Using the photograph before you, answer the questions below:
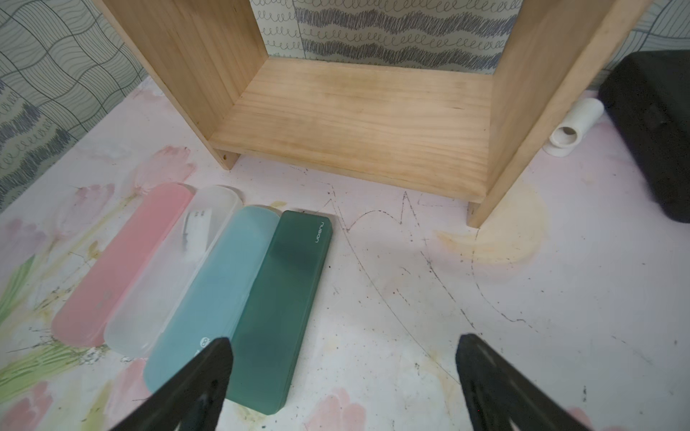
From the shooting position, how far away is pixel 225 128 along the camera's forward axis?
0.361 meters

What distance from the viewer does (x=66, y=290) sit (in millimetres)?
338

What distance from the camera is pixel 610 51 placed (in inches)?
5.21

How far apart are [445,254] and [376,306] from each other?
104 millimetres

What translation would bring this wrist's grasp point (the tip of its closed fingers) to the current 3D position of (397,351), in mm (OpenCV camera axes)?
(58, 88, 159)

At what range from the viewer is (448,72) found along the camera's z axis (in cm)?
36.1

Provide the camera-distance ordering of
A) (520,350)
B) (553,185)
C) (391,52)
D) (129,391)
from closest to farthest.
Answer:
(520,350)
(129,391)
(553,185)
(391,52)

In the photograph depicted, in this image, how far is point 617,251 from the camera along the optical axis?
10.86 inches

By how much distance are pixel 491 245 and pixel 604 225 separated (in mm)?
137

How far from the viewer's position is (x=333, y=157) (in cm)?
30.8

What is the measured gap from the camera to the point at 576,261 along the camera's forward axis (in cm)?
27.6

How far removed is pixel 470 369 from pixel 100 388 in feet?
1.287

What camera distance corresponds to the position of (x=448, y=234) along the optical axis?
31.0 cm

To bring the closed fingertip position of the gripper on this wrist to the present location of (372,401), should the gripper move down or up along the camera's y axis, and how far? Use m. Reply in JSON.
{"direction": "down", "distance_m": 0.124}

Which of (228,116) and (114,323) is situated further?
(228,116)

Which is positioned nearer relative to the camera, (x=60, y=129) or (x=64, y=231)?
(x=64, y=231)

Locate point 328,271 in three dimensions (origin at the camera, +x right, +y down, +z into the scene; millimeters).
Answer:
(-16, 72, 305)

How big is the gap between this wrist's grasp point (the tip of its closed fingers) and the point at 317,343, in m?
0.194

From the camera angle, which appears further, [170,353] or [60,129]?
[60,129]

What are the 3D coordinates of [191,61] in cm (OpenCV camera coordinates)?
(-18.9, -17.5, 30.4)

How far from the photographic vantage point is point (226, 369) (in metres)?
0.095

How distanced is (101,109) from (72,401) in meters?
0.573

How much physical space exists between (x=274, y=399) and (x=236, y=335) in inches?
2.81

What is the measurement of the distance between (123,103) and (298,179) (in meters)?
0.490

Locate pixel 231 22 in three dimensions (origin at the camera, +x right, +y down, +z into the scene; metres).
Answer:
(-0.159, -0.254, 0.348)

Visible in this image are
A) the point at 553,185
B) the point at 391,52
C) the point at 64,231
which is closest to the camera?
the point at 553,185

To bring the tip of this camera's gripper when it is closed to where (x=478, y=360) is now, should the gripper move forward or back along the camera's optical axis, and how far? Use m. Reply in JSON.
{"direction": "back", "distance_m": 0.019}
